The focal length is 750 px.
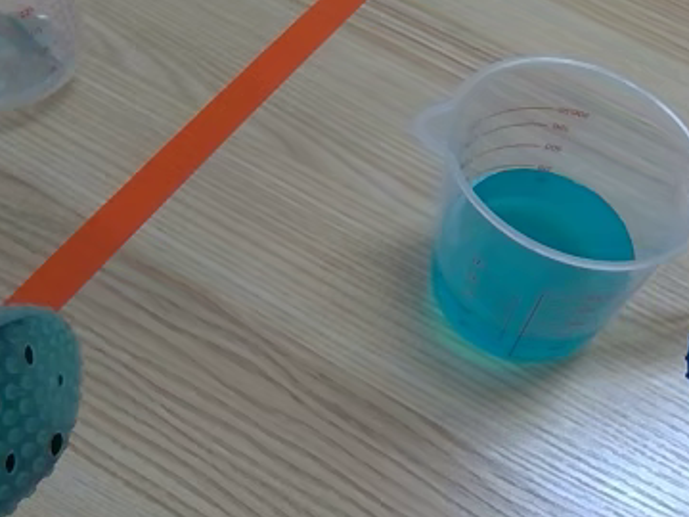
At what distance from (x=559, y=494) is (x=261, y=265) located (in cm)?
15.4

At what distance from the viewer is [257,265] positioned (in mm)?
326

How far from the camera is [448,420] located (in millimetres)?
288

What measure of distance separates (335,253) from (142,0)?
0.595ft

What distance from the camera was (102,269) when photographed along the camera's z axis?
32.5 cm

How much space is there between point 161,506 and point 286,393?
0.198 feet

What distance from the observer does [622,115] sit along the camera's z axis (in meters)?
0.273

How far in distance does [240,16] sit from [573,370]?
0.813ft

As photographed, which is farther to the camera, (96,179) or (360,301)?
(96,179)

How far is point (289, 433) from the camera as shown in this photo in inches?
11.28

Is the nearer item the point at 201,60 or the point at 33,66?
the point at 33,66

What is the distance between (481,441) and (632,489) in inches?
2.43

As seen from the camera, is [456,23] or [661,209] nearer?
[661,209]

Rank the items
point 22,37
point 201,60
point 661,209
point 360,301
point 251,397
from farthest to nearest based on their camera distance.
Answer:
point 201,60
point 22,37
point 360,301
point 251,397
point 661,209

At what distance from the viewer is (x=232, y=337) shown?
1.010 ft

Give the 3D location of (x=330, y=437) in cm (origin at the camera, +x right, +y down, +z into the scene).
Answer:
(-0.5, 6.8, 28.5)

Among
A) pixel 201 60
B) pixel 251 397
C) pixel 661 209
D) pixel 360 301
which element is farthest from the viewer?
pixel 201 60

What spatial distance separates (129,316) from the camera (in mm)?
314

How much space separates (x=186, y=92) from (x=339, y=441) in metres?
0.189

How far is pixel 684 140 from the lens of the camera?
10.17 inches

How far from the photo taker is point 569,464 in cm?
27.8

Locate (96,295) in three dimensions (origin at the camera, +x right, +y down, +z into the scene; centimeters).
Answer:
(-9.9, 1.6, 31.9)

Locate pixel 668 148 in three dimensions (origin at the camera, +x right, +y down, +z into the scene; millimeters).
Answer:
(118, -41, 264)
